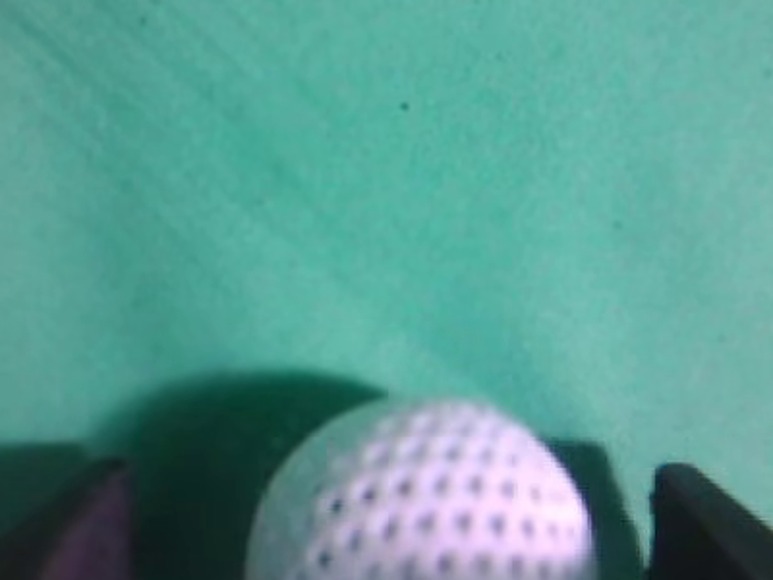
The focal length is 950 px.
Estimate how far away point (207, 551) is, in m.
0.135
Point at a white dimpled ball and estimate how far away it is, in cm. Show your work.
Position in the image: (420, 557)
Edge pixels: (246, 573), (596, 573)
Apparent span = 596 - 246 = 350 px
Physical span ≈ 4.0 cm
Depth = focal length · physical span / apparent span = 950 · 4.0 / 350 = 10.9 cm
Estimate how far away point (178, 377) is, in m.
0.139
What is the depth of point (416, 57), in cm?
14.4
